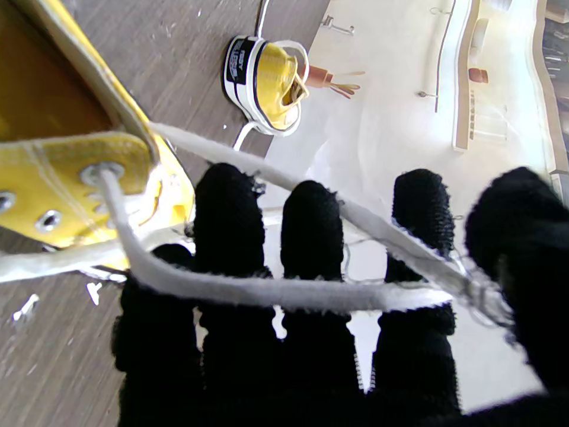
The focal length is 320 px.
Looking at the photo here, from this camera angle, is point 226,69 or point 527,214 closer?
point 527,214

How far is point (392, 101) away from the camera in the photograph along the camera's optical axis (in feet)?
2.021

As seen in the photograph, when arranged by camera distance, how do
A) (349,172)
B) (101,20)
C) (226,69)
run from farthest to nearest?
(349,172), (226,69), (101,20)

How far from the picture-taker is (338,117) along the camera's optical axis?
597 mm

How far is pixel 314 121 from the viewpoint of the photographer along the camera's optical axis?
1.946ft

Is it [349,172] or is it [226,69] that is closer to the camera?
[226,69]

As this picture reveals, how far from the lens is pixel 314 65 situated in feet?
2.068

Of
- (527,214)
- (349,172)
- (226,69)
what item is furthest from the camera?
(349,172)

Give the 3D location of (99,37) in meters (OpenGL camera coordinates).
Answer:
(-0.085, 0.081, -0.150)

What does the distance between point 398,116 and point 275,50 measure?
0.378 meters

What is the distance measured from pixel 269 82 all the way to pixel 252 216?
24.7 cm

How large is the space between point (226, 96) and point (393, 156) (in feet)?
1.133

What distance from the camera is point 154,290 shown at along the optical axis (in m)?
0.083

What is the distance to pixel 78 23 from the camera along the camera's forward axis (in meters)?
0.136

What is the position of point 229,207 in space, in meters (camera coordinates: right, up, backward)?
(-0.015, 0.002, -0.091)

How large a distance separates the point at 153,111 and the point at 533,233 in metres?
0.213

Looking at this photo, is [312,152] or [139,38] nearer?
[139,38]

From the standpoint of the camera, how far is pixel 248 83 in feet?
1.003

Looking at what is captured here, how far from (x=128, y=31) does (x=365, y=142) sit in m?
0.470

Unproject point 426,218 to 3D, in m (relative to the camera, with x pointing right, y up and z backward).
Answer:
(0.042, -0.002, -0.095)

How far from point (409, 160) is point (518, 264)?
0.547m

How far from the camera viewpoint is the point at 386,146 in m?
0.581

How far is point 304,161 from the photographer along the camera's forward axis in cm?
56.6
